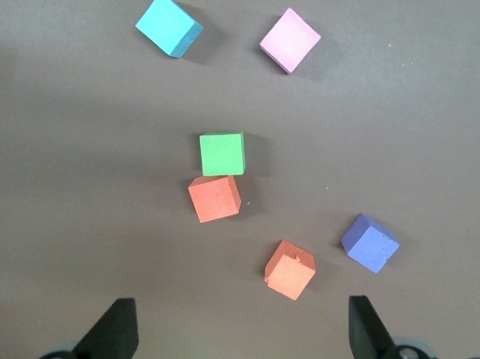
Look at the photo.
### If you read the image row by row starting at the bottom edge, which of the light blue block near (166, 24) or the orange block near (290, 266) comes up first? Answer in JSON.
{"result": "the orange block"}

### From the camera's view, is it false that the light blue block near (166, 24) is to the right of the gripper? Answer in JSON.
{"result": "yes"}

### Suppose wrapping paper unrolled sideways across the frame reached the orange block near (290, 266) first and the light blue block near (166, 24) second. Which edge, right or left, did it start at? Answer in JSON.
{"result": "right"}

